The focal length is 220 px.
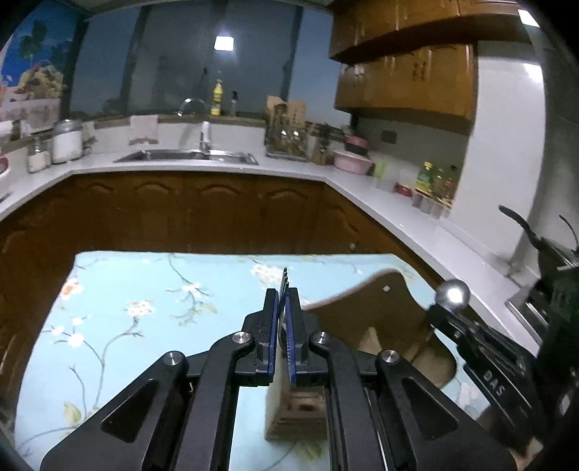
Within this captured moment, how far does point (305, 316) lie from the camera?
0.095 meters

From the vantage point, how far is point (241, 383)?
63mm

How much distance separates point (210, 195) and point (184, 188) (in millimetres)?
140

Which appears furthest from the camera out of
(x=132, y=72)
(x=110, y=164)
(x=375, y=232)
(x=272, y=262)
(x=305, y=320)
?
(x=132, y=72)

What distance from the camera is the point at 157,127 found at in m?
1.270

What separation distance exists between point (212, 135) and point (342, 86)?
1.044 metres

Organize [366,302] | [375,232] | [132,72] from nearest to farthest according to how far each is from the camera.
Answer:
[366,302] → [375,232] → [132,72]

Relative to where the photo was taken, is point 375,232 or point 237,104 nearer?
point 375,232

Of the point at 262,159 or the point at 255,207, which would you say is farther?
the point at 262,159

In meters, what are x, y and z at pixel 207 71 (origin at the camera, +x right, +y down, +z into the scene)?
(-0.541, -1.258, 1.279)

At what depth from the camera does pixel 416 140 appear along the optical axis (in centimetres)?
108.6

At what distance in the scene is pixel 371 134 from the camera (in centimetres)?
152.8

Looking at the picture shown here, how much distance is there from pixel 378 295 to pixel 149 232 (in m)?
1.208

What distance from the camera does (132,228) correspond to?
1037 mm

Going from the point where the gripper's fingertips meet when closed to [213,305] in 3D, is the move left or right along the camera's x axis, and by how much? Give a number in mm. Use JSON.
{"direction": "left", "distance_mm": 101}

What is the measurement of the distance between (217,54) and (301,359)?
1913 mm

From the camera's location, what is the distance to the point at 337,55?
3.933ft

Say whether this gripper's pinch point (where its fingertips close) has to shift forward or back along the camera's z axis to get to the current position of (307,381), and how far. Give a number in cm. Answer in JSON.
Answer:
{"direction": "back", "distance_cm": 6.8}

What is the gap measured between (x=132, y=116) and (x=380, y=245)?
1.692 metres

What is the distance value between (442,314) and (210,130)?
1.548 metres

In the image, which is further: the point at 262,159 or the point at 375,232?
the point at 262,159

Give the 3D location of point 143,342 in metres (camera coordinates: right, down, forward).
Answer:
(-0.180, 0.138, 0.233)

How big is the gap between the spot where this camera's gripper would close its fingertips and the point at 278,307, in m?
0.023

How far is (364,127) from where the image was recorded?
5.272 feet

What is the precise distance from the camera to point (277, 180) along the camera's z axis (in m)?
1.102

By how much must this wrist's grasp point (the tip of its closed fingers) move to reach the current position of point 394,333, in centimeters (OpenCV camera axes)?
(9.8, 4.6, 2.8)

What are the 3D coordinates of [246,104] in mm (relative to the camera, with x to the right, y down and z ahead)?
(-247, -1009, 1472)
